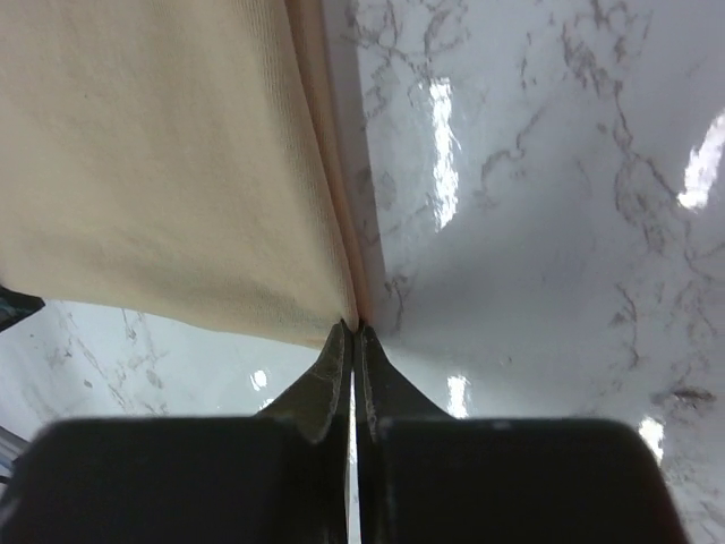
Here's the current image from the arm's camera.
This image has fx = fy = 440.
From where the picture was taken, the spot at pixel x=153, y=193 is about 6.4 inches away.
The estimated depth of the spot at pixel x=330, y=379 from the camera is 3.8 inches.
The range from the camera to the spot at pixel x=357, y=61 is 4.5 inches.
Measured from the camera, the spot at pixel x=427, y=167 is 4.6 inches away.
